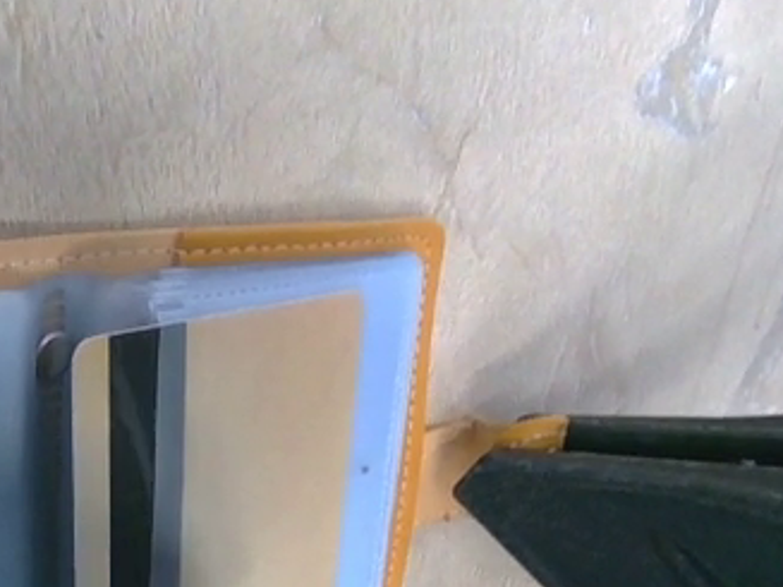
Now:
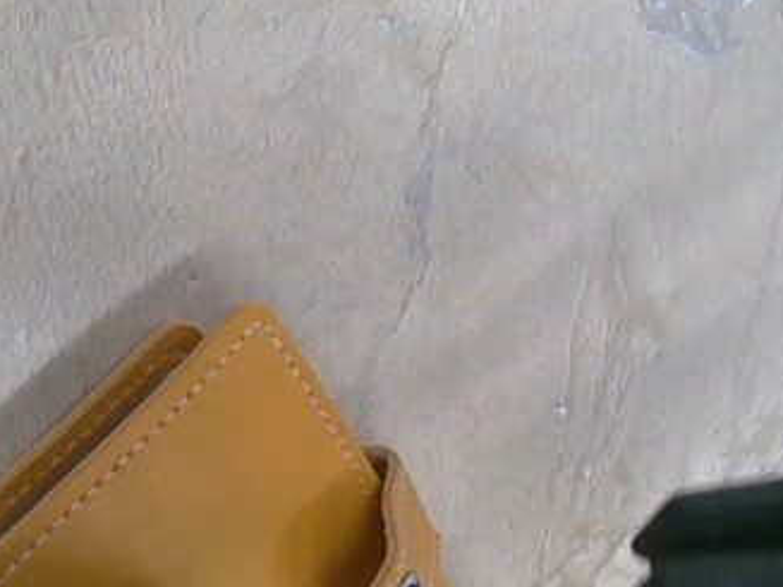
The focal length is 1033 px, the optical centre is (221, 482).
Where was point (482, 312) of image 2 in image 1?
[472, 378]
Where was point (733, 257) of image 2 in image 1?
[692, 320]
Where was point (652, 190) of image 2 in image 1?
[629, 261]
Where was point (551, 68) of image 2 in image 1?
[554, 152]
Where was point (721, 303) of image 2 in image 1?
[677, 361]
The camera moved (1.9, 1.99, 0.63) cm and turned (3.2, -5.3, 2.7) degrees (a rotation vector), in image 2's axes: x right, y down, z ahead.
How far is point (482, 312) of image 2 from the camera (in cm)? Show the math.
In image 1: (472, 378)
Lens distortion: small
Corrected for the turn = (472, 378) rotated by (-3.2, 5.3, -2.7) degrees = (570, 420)
Parallax in y = 420 − 312 = 108 px
Pixels from centre = 420 − 482 = -62 px
Depth = (focal length × move down − pixels from centre × move ahead) / parallax = (1033 × 1.99 − (-62) × 0.63) / 108 = (2055.67 − (-39.06)) / 108 = 2094.73 / 108 = 19.4 cm
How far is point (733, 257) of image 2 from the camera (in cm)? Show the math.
In image 1: (692, 320)
Lens distortion: small
Corrected for the turn = (692, 320) rotated by (-3.2, 5.3, -2.7) degrees = (801, 347)
Parallax in y = 347 − 257 = 90 px
Pixels from centre = 347 − 482 = -135 px
Depth = (focal length × move down − pixels from centre × move ahead) / parallax = (1033 × 1.99 − (-135) × 0.63) / 90 = (2055.67 − (-85.05)) / 90 = 2140.72 / 90 = 23.8 cm
